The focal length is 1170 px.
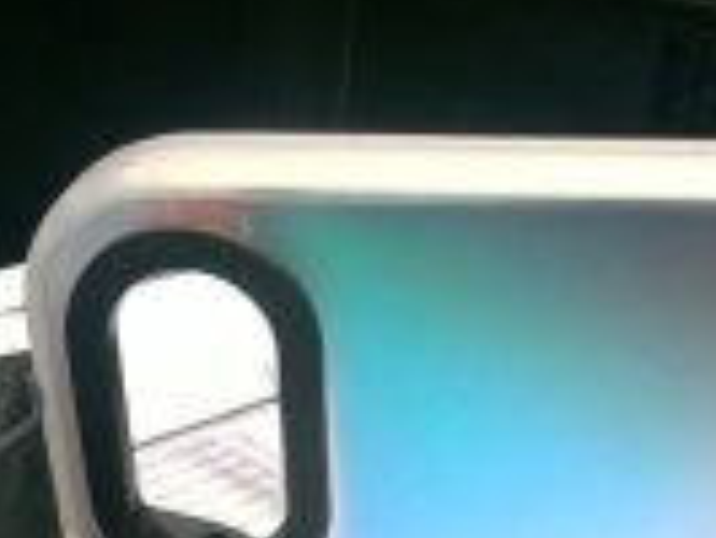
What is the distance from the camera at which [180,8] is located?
4.285 ft

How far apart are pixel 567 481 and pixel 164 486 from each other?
335 mm

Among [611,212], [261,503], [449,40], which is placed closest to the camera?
[611,212]

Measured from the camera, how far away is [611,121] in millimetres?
1735

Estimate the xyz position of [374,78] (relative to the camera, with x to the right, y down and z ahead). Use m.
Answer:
(0.023, -0.251, 1.570)

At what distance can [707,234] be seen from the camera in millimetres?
77

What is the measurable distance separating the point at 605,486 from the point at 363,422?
18 millimetres

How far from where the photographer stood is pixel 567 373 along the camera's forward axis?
0.267 ft

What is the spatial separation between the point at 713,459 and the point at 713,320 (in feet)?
0.036

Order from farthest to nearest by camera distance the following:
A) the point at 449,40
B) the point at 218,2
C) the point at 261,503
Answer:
the point at 449,40
the point at 218,2
the point at 261,503

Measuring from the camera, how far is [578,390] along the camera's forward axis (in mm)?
82

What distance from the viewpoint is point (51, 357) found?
84 mm

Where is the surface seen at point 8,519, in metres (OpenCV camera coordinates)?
(-0.024, 0.017, 0.080)

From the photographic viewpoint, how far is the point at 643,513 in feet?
0.278

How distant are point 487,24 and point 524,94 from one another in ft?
0.392

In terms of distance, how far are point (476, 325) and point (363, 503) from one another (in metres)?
0.016

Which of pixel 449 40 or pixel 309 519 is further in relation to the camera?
pixel 449 40

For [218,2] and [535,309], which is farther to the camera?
[218,2]

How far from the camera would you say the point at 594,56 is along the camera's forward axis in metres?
1.694

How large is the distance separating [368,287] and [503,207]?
0.035 ft

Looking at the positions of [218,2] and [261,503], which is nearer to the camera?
[261,503]

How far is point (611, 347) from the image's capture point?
0.080 m

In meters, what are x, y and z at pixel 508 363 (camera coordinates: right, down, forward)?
(0.011, 0.007, 0.081)
